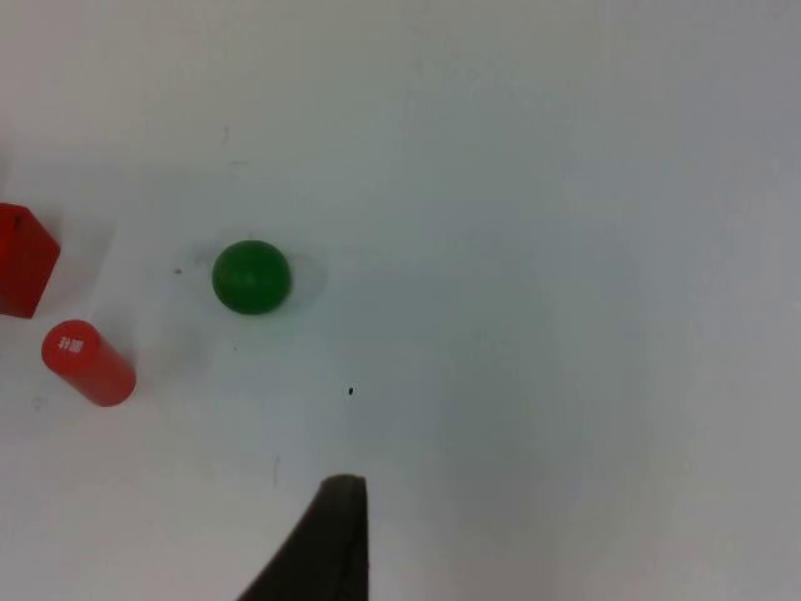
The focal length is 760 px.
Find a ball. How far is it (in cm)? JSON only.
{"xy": [252, 277], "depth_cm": 43.1}
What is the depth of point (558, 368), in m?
0.447
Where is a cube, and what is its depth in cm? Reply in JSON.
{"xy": [23, 259], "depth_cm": 43.9}
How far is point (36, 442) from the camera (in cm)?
42.9
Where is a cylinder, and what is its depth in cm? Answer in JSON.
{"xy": [88, 363], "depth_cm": 38.4}
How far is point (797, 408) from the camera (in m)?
0.437
